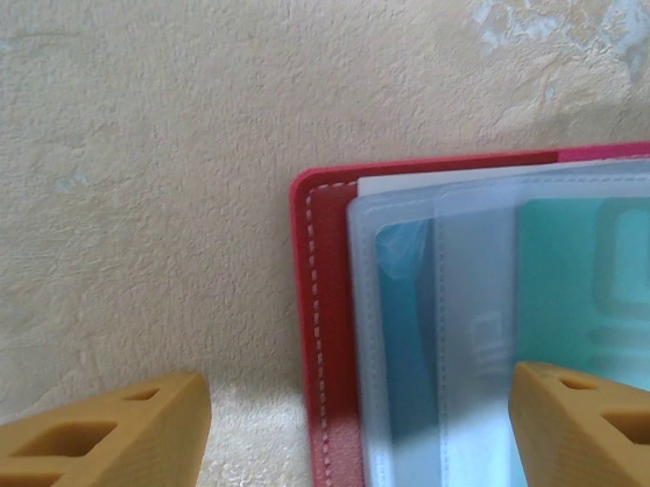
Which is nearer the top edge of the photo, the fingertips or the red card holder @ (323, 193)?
the red card holder @ (323, 193)
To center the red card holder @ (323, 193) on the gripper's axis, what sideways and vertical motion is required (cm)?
left by 0.6 cm; up by 3.8 cm
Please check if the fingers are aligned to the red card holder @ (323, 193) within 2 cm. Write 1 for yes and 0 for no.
0
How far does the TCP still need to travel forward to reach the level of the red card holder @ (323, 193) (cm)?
1.3 cm
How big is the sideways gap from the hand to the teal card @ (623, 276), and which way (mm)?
right by 52 mm
